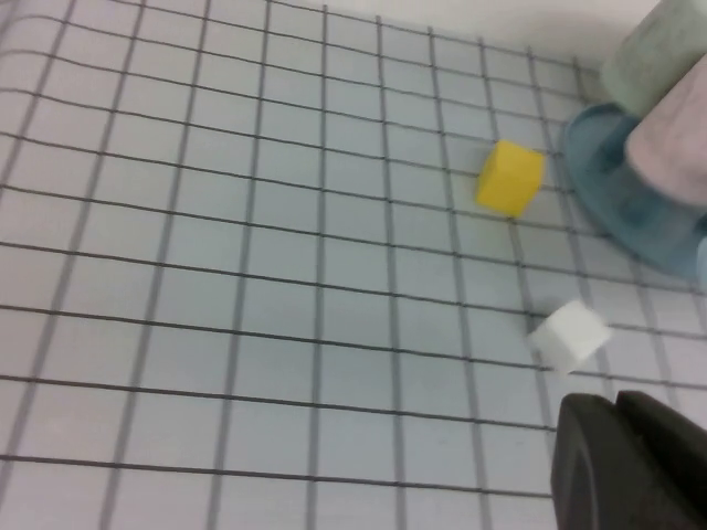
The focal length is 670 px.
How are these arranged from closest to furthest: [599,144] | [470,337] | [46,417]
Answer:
[46,417] → [470,337] → [599,144]

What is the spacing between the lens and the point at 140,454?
1.174 feet

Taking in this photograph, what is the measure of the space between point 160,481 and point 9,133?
0.268 meters

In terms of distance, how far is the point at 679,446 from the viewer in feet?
0.301

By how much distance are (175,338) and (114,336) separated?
0.034 meters

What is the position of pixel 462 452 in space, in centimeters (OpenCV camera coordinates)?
(6.4, 11.0, 41.2)

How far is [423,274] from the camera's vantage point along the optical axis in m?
0.487

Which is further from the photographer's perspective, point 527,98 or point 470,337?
point 527,98

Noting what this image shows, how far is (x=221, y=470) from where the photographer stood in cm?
36.6

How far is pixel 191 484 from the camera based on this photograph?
14.03 inches

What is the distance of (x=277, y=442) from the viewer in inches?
15.10

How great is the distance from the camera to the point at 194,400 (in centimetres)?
38.4

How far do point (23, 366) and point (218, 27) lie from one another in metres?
0.354

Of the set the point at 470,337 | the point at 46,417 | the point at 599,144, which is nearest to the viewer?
the point at 46,417

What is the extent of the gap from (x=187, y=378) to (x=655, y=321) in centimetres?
35.4

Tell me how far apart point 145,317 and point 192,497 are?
0.113 metres

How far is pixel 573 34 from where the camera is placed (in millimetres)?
692

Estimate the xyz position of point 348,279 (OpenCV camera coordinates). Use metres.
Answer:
(-0.006, 0.006, 0.466)

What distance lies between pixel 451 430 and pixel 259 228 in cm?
18.9

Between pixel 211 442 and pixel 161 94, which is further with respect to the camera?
pixel 161 94

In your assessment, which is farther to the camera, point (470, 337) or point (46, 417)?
point (470, 337)

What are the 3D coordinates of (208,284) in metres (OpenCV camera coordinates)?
(-0.096, 0.008, 0.432)

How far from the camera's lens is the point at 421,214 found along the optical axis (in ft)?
1.714
